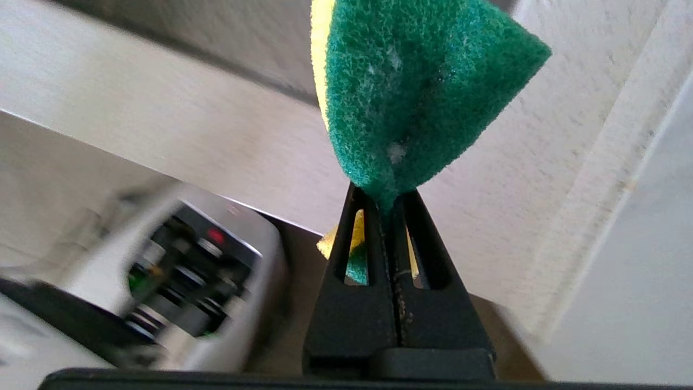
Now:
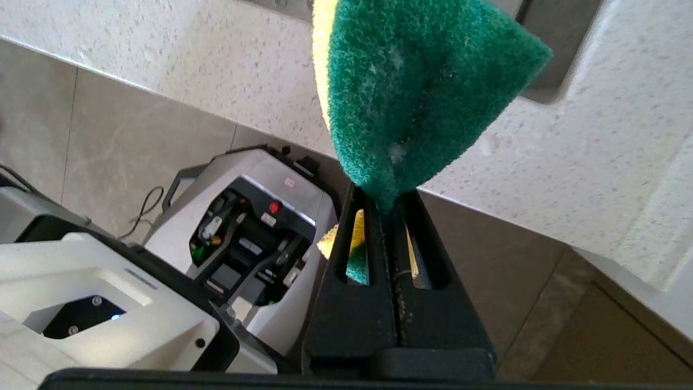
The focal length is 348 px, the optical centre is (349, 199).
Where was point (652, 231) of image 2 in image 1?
[537, 282]
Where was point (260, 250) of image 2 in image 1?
[202, 280]
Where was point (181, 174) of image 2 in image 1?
[120, 199]
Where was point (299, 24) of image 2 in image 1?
[198, 71]
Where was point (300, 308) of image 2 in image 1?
[246, 339]
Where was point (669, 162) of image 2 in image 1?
[551, 216]
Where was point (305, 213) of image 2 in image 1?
[248, 242]
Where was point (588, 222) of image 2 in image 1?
[484, 272]
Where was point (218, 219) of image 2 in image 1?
[161, 247]
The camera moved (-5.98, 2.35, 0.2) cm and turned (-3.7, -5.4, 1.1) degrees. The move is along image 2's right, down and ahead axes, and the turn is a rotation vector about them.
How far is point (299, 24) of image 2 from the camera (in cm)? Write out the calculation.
Match in image 1: (198, 71)
Lens distortion: small
With the camera's turn undone = (198, 71) rotated by (3.7, 5.4, -1.1) degrees = (230, 53)
Shift in x = 230 − 299 = -69 px
Pixels from centre = 230 − 349 = -119 px
Depth = (focal length × move right − pixels from centre × move ahead) ÷ shift = (348 × (-5.98) − (-119) × 0.2) ÷ (-69) = (-2081.04 − (-23.8)) ÷ (-69) = -2057.24 ÷ (-69) = 29.8 cm
